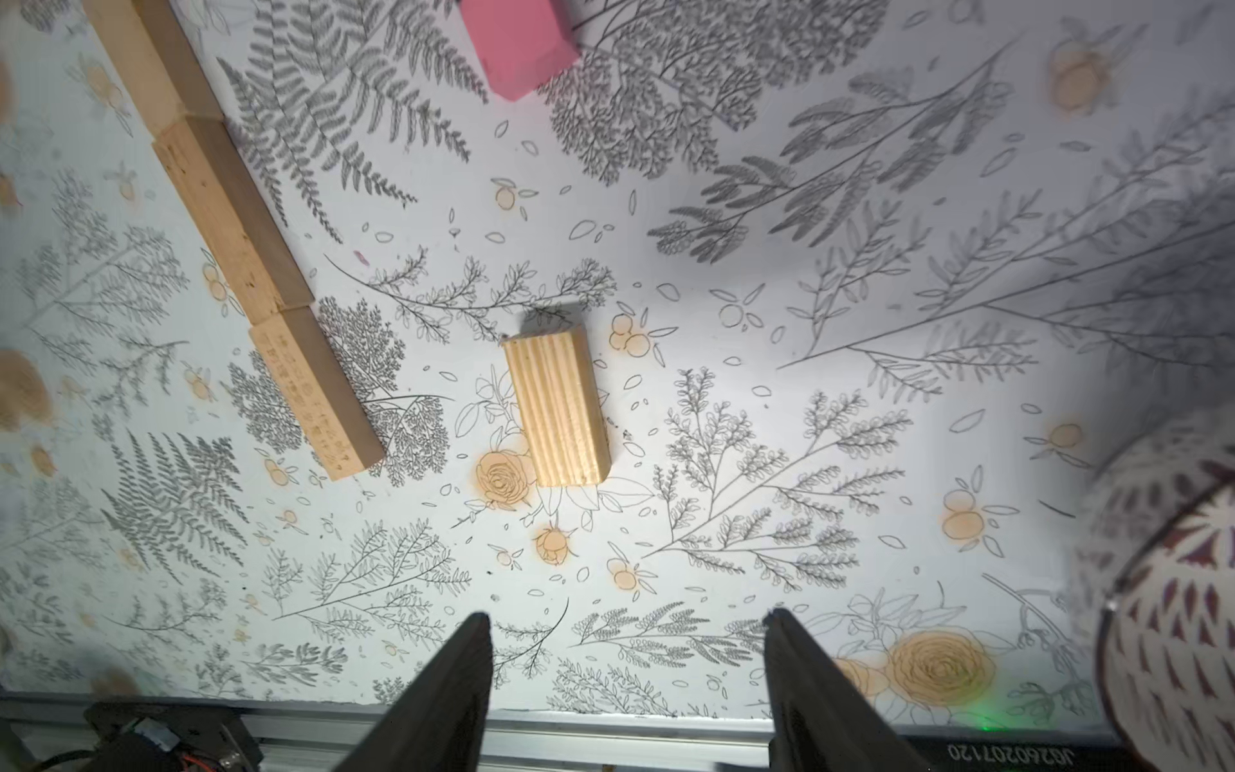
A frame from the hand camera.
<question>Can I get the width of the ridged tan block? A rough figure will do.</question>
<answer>3 cm.</answer>
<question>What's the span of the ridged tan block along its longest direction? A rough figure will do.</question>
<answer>6 cm.</answer>
